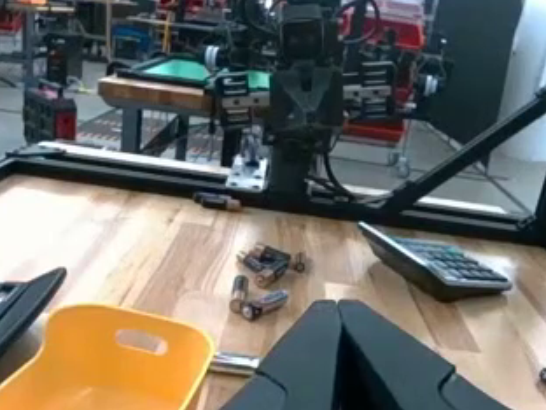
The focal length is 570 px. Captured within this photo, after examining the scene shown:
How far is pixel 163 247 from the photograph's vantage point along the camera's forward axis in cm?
60.7

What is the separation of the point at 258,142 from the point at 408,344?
865mm

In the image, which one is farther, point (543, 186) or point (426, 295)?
point (543, 186)

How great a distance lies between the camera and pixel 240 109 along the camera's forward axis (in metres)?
0.598

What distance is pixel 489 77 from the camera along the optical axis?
430.1 centimetres

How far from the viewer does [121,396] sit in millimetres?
359

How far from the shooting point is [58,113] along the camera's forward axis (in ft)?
13.011

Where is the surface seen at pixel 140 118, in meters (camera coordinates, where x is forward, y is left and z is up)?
(1.885, 0.432, 0.283)

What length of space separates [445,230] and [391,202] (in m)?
0.086

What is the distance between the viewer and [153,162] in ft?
2.854

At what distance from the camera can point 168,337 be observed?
35.4cm

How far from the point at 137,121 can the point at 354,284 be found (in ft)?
4.709

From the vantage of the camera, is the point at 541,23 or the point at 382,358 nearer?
the point at 382,358

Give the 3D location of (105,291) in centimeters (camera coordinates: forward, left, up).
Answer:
(49.8, 14.6, -7.6)

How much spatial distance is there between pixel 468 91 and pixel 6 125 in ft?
11.477

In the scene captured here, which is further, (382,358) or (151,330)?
(151,330)

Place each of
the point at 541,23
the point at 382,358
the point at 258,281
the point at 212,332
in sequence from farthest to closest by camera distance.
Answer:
the point at 541,23 > the point at 258,281 > the point at 212,332 > the point at 382,358

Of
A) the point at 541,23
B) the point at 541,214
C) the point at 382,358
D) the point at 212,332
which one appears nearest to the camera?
the point at 382,358

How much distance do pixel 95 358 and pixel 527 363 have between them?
349 mm

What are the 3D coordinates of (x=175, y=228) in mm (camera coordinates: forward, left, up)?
(661, 112, -28)

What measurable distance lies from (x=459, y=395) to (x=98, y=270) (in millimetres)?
504

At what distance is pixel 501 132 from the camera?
28.65 inches

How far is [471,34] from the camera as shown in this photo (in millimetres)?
4322
